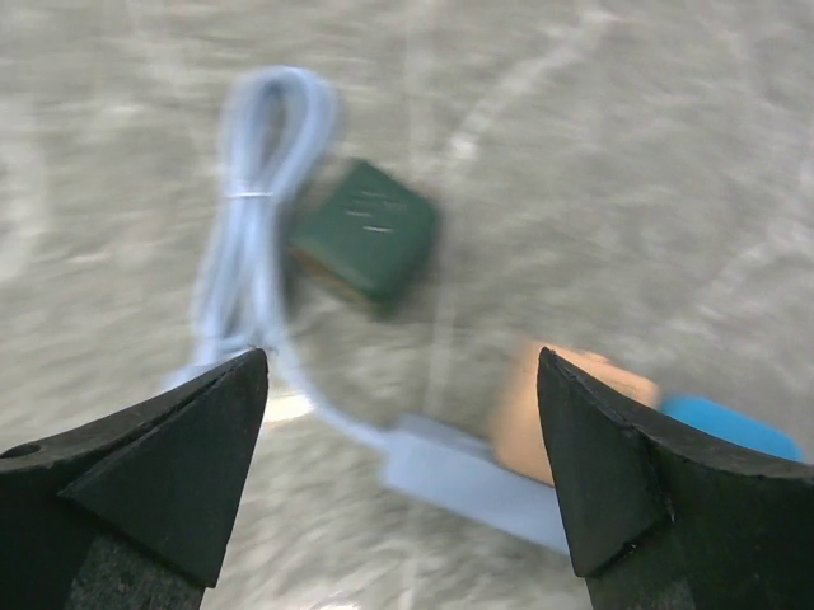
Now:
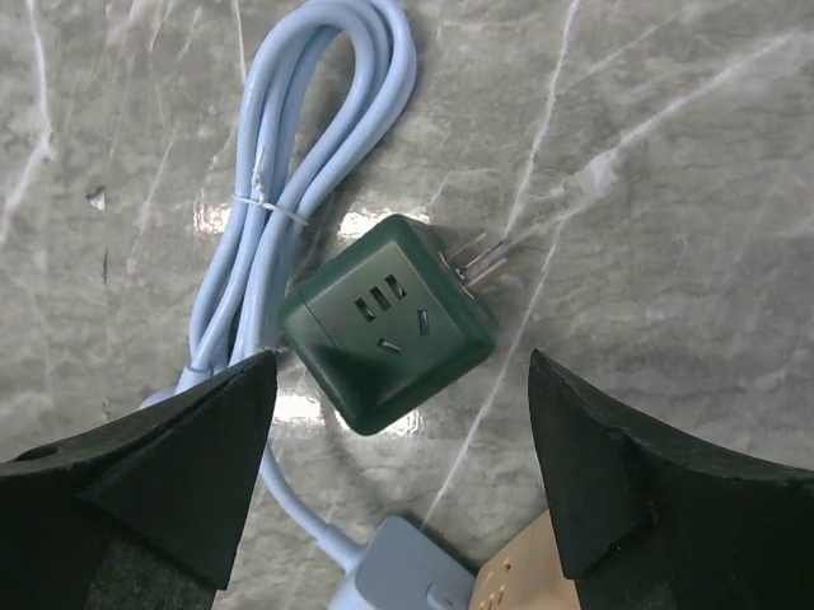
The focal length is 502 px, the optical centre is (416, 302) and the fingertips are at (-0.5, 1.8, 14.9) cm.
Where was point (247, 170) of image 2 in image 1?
[231, 179]
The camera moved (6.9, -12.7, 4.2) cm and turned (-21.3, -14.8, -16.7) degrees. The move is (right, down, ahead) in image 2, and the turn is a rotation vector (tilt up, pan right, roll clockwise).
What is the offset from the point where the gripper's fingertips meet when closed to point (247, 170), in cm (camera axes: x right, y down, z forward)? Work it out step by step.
In image 1: (231, 179)
Lens distortion: small
Corrected for the turn = (231, 179) rotated by (21.3, 14.8, 16.7) degrees = (424, -74)
Shift in y = -74 - 170 = -244 px
Pixels from centre = -74 - 302 = -376 px
Depth = (focal length * move down - pixels from centre * move ahead) / shift = (502 * (-12.7) - (-376) * 4.2) / (-244) = (-6375.4 - (-1579.2)) / (-244) = -4796.2 / (-244) = 19.7 cm
Right of the camera = (x - centre x) * depth / focal length = (247 - 416) * 19.7 / 502 = -6.6 cm
Down from the camera = (y - centre y) * depth / focal length = (170 - 302) * 19.7 / 502 = -5.2 cm
Offset = (right, down, depth) - fingertips = (-6.6, -5.2, 19.7) - (-0.5, 1.8, 14.9) = (-6.1, -7.0, 4.8) cm
Between the fingers? no
